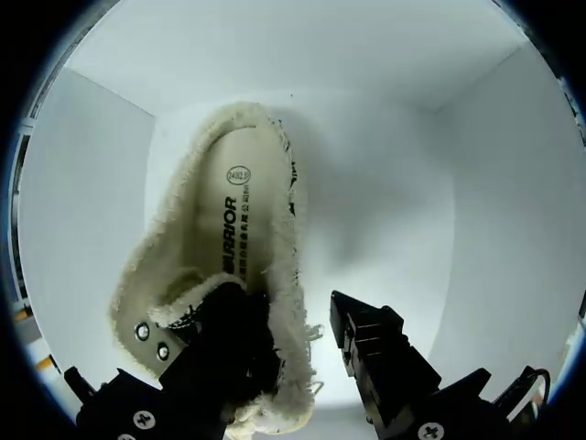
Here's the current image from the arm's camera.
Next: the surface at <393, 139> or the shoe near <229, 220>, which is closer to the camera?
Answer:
the shoe near <229, 220>
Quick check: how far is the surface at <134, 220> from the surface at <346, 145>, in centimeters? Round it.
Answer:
around 19 cm
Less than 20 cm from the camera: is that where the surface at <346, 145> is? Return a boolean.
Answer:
true
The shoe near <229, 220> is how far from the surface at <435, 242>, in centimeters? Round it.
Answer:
around 16 cm
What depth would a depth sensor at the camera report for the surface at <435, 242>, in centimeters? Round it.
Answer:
around 14 cm
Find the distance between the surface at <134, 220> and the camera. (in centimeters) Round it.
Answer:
around 13 cm
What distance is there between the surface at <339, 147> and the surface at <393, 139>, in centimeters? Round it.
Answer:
around 5 cm
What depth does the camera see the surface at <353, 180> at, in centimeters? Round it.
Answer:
around 14 cm
